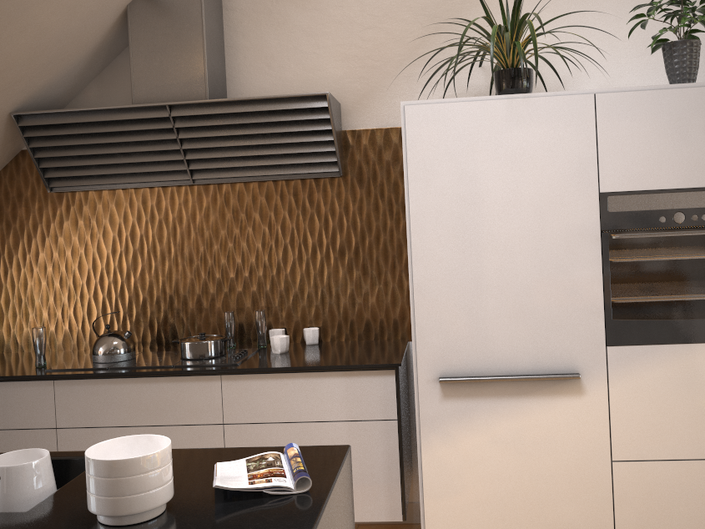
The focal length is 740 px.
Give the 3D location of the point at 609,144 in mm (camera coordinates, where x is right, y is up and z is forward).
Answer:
(994, 462, 2803)

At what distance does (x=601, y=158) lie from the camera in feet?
9.22

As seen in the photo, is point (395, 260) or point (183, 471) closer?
point (183, 471)

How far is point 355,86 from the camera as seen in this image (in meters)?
3.70

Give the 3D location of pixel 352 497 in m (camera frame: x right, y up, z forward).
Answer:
(0.00, -0.64, 2.07)

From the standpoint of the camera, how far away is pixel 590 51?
3.54 metres

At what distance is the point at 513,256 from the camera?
2878 millimetres

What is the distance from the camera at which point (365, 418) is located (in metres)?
3.18

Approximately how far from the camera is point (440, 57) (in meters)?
3.63

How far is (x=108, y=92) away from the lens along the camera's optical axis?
12.7ft

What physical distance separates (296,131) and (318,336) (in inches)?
41.0

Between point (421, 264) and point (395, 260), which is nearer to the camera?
point (421, 264)

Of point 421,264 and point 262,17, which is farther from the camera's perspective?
point 262,17

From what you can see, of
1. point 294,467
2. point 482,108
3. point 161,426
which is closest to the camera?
point 294,467

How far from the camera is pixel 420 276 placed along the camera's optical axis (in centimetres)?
293

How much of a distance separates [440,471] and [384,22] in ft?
7.08

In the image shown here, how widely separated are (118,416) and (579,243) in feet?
6.90

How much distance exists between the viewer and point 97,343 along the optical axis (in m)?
3.52

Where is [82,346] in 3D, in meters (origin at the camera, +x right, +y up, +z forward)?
(-1.42, -0.43, 3.97)

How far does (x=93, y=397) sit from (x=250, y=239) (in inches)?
41.8

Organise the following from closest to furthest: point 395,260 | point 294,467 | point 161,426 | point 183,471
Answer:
point 294,467, point 183,471, point 161,426, point 395,260

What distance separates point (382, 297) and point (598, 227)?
1256 mm

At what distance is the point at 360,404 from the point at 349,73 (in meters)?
1.64
